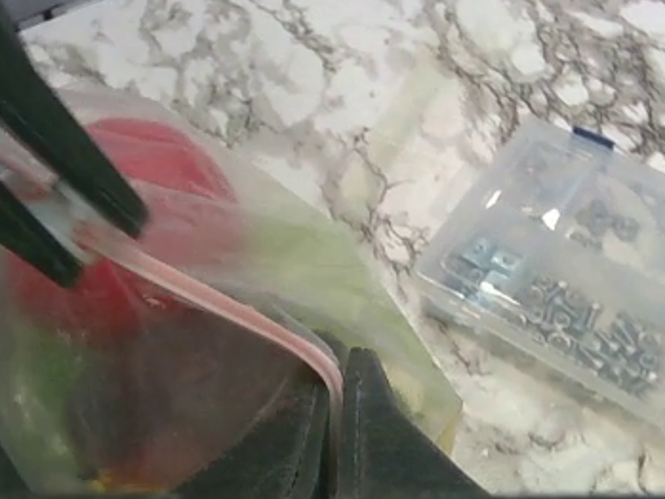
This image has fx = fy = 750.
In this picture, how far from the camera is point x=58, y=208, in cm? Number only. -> 13.0
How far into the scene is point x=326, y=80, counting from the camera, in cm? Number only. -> 55.2
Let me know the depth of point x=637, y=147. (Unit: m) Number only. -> 0.481
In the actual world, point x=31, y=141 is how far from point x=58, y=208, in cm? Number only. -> 1.4
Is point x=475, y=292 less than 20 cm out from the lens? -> no
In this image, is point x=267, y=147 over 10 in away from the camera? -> yes
